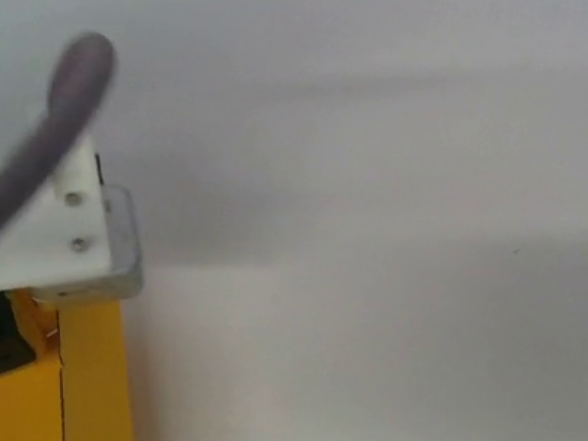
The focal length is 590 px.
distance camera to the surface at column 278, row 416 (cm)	26.3
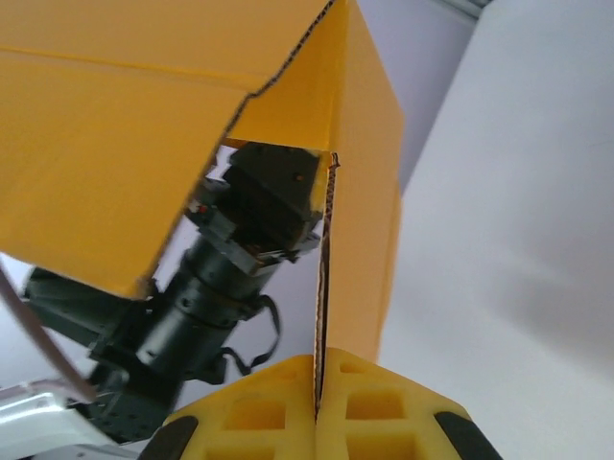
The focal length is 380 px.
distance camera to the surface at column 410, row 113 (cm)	63.6
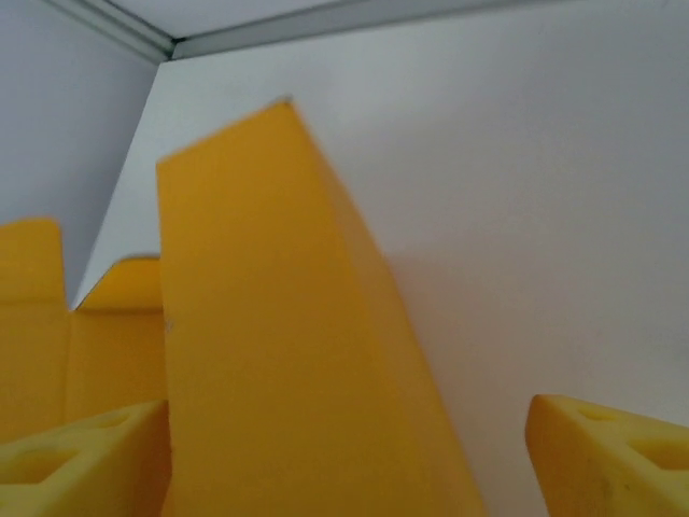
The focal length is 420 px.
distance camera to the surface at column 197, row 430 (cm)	8.5
